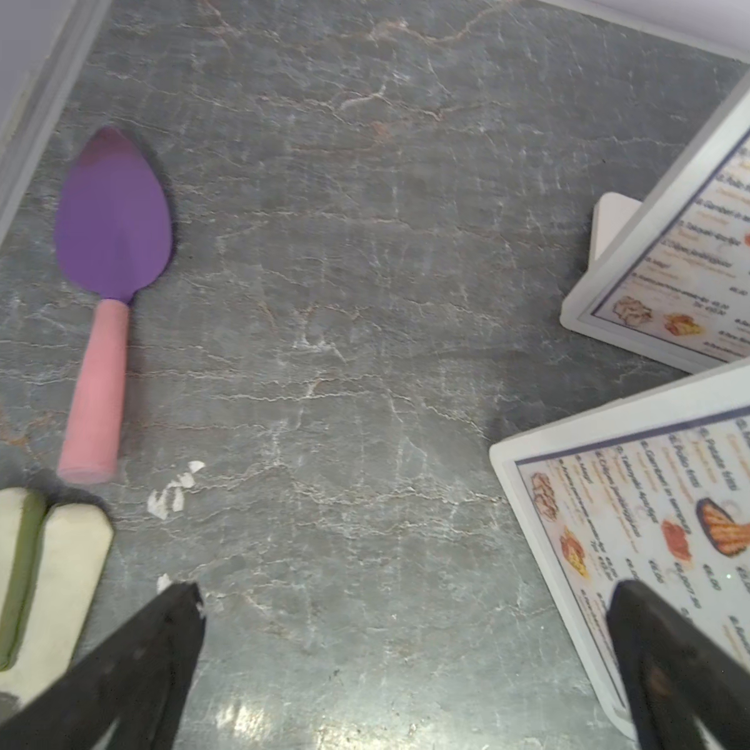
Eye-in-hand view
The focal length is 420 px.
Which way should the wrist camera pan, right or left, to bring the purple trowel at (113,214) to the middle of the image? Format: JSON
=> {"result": "left"}
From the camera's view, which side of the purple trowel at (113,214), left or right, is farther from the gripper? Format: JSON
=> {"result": "left"}
